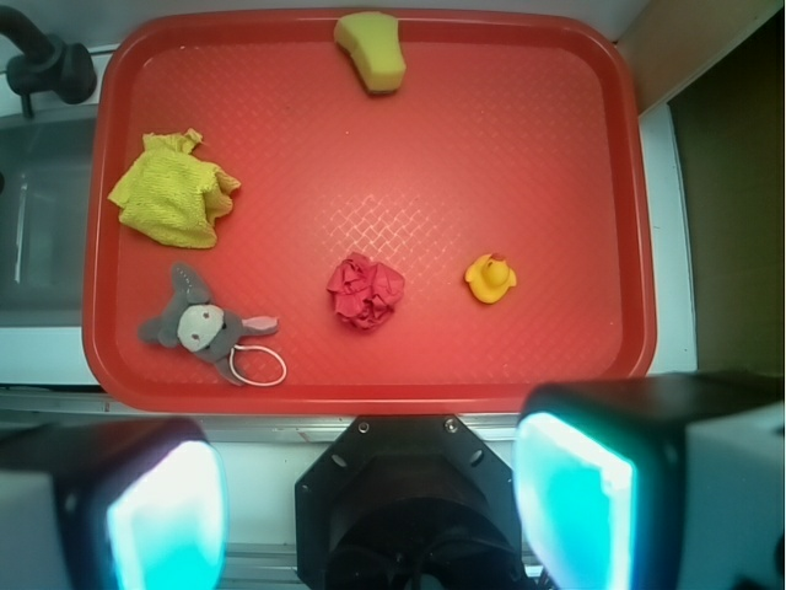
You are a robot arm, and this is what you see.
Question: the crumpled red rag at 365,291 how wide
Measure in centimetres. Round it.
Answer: 5 cm.

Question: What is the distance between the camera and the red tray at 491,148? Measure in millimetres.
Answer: 305 mm.

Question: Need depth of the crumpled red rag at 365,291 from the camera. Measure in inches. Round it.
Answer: 10 in.

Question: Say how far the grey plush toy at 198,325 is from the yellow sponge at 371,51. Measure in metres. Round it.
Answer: 0.22 m.

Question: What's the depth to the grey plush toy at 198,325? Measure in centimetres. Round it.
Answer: 25 cm.

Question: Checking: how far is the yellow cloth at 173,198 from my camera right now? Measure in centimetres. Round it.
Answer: 26 cm.

